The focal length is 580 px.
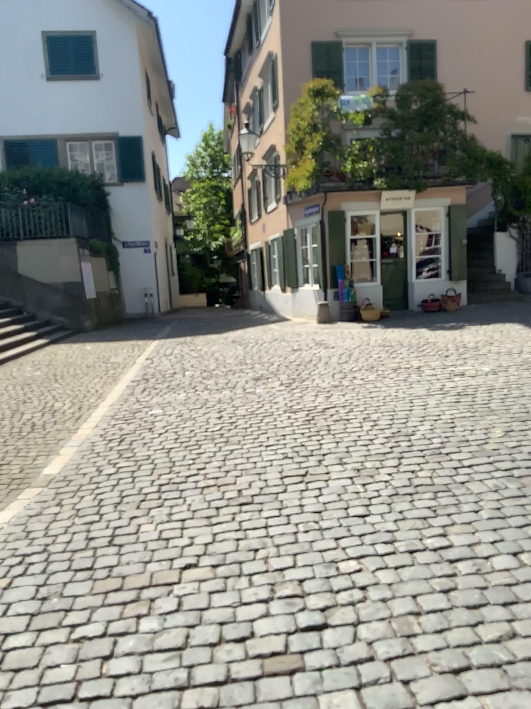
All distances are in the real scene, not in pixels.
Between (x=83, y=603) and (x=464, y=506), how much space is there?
2.19 metres

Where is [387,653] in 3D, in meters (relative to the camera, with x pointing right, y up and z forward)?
(0.47, -1.17, 2.25)

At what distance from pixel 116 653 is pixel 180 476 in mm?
1992

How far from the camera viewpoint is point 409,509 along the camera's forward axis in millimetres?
3502

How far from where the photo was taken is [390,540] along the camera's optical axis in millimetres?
3148

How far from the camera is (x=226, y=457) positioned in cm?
469

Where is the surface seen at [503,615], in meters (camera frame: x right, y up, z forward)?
(0.99, -1.09, 2.41)

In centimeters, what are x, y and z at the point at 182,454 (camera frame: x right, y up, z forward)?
(-70, -84, 482)

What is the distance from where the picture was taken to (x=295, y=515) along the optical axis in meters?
3.57

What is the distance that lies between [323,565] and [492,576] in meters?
0.80

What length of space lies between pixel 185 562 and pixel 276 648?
0.89 meters

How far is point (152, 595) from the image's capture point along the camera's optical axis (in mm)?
2807

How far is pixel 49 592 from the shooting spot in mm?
2936

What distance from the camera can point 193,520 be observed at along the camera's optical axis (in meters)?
3.59

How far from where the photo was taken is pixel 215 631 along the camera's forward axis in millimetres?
2490

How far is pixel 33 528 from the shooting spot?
3703 mm
